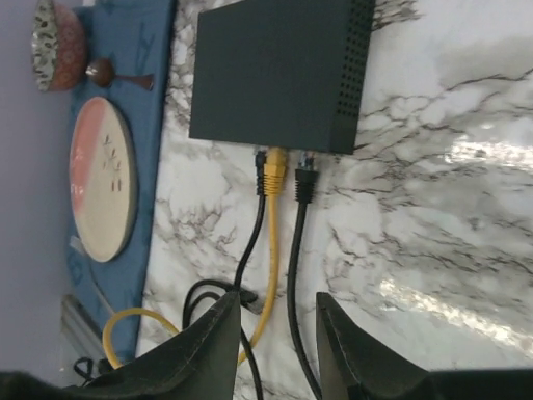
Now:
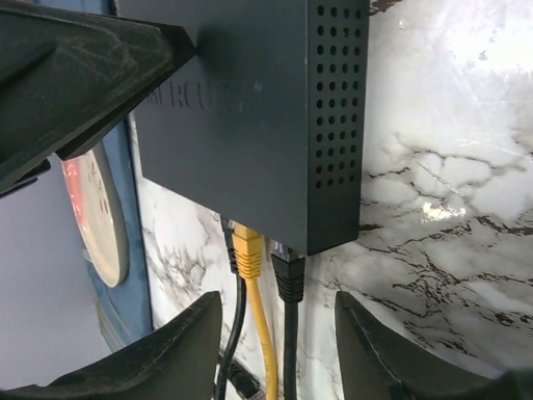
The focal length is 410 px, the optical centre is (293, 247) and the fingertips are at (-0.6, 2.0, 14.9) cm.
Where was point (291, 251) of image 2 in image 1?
[311, 162]
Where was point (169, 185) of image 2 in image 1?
[217, 137]
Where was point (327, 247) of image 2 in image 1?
[338, 152]
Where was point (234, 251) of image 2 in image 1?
[263, 177]
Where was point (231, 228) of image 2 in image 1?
[265, 156]
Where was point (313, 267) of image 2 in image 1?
[320, 182]
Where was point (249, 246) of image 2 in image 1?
[278, 170]
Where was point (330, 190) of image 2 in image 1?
[344, 117]
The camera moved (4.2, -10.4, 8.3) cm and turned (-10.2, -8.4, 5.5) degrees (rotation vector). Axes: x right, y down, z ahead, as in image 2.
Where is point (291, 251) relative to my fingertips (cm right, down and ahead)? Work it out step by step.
In image 1: (311, 162)
Lens distortion: small
Without the rotation = (311, 162) rotated by (10.2, 8.4, -5.5) degrees = (362, 75)
Parallax in y = 75 − 251 = -176 px
Pixels from centre = 75 − 247 = -172 px
Depth = (focal length × move down − pixels from centre × move ahead) / parallax = (410 × (-10.4) − (-172) × 8.3) / (-176) = (-4264 − (-1427.6)) / (-176) = -2836.4 / (-176) = 16.1 cm
Right of the camera = (x − centre x) × depth / focal length = (291 − 293) × 16.1 / 410 = -0.1 cm
Down from the camera = (y − centre y) × depth / focal length = (251 − 247) × 16.1 / 410 = 0.2 cm
Offset = (right, down, depth) − fingertips = (-0.1, 0.2, 16.1) − (-0.6, 2.0, 14.9) = (0.5, -1.8, 1.2) cm
Between the fingers? no
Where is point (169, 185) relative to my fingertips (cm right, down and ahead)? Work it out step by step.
In image 1: (217, 137)
Lens distortion: small
Without the rotation = (217, 137) rotated by (10.2, 8.4, -5.5) degrees = (261, 62)
Parallax in y = 62 − 185 = -123 px
Pixels from centre = 62 − 247 = -185 px
Depth = (focal length × move down − pixels from centre × move ahead) / parallax = (410 × (-10.4) − (-185) × 8.3) / (-123) = (-4264 − (-1535.5)) / (-123) = -2728.5 / (-123) = 22.2 cm
Right of the camera = (x − centre x) × depth / focal length = (169 − 293) × 22.2 / 410 = -6.7 cm
Down from the camera = (y − centre y) × depth / focal length = (185 − 247) × 22.2 / 410 = -3.4 cm
Offset = (right, down, depth) − fingertips = (-6.7, -3.4, 22.2) − (-0.6, 2.0, 14.9) = (-6.1, -5.4, 7.3) cm
Between the fingers? no
